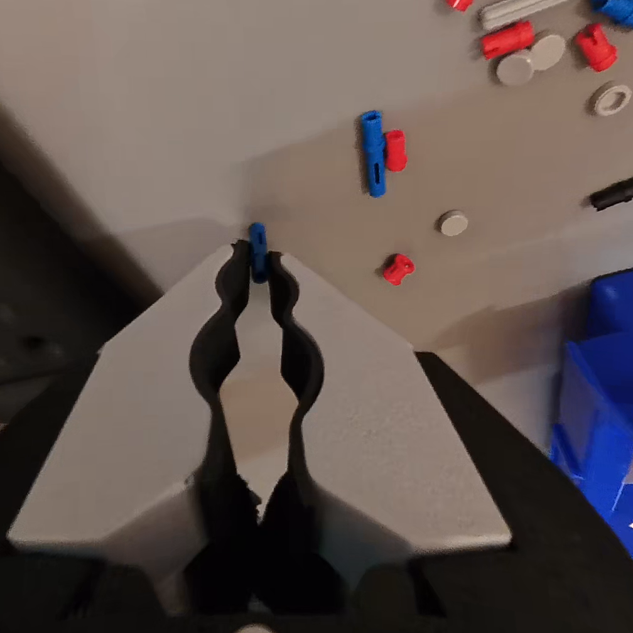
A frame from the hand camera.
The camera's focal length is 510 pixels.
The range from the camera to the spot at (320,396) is 3.4 in.
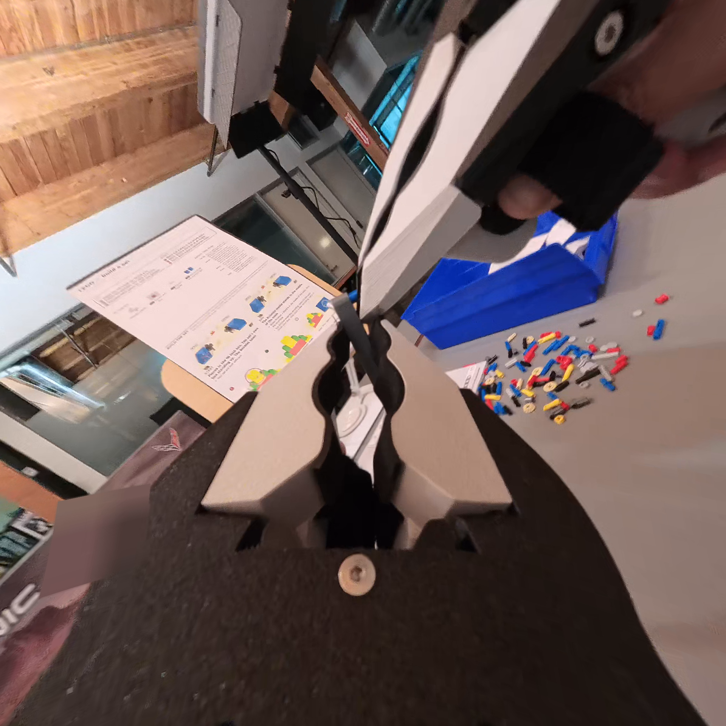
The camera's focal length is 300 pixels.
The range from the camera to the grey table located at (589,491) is 9.3 in.
